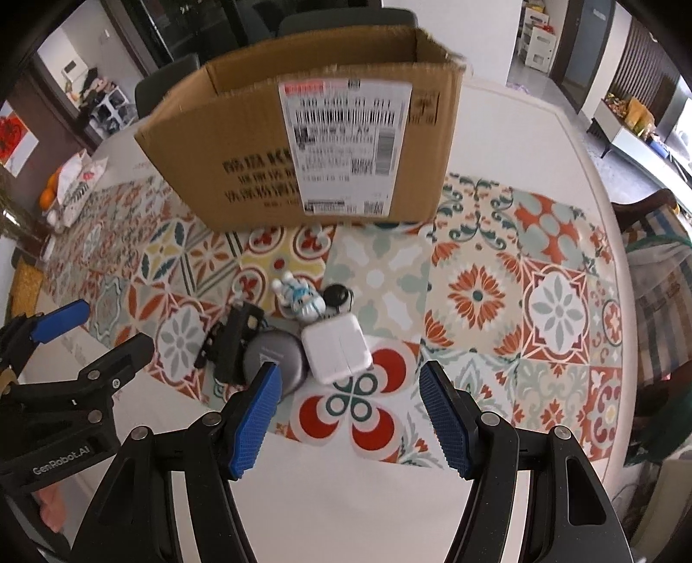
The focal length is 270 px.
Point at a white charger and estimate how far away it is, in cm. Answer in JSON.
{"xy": [337, 352], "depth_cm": 18.5}
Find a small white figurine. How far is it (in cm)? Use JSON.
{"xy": [296, 296], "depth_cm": 20.6}
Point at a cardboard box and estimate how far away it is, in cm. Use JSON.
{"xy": [217, 139], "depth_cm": 14.2}
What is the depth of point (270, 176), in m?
0.182
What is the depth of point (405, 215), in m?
0.225
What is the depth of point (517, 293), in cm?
21.0
